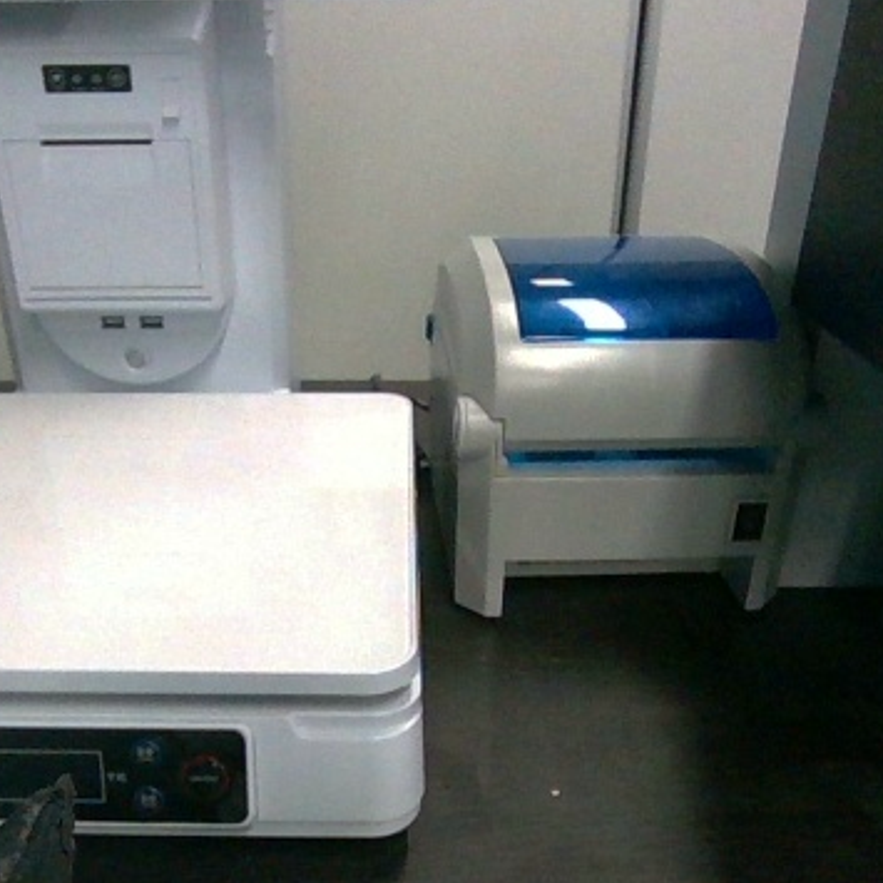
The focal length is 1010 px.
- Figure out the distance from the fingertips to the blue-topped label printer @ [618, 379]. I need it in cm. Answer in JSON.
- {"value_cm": 41.0}
